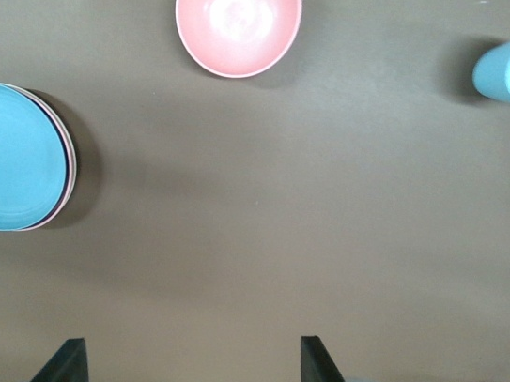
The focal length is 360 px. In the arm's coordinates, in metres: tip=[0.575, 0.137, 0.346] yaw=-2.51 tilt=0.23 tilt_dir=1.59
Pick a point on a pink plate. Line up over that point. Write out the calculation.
Pink plate: pixel (237, 27)
Spot straight below the gripper: (243, 175)
Error right in the image ≈ -0.008 m
Error up in the image ≈ 0.184 m
Image right, in the arm's axes = (cos(yaw), sin(yaw)) = (cos(-2.51), sin(-2.51)) = (-0.807, -0.590)
Image up, in the arm's axes = (-sin(yaw), cos(yaw)) = (0.590, -0.807)
Move = error right × image right + error up × image up = -0.008 × (-0.807, -0.590) + 0.184 × (0.590, -0.807) = (0.115, -0.144) m
Target = tip + move = (0.575, 0.137) + (0.115, -0.144) = (0.690, -0.007) m
Distance to move = √(0.115² + (-0.144)²) = 0.184 m
Lined up before the move (within 0.02 m)? 0.184 ≥ 0.02, so no
